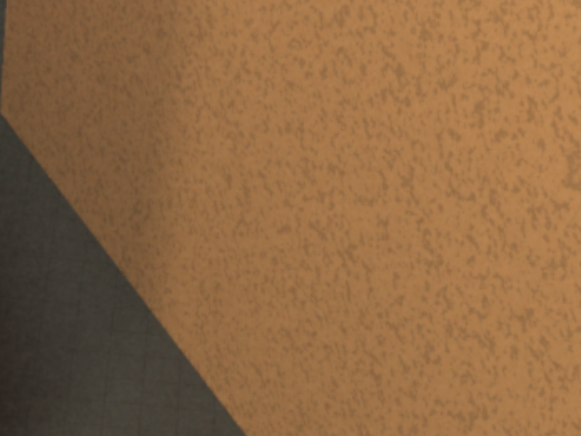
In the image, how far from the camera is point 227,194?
1.750 ft

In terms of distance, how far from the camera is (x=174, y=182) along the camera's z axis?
0.559m

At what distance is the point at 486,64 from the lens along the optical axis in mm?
422

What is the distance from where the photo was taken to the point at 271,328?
1.734ft

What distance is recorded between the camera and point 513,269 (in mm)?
430

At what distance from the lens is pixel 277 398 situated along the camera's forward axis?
0.534 m

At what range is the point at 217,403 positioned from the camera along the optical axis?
0.562 m

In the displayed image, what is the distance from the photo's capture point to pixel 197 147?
0.543m
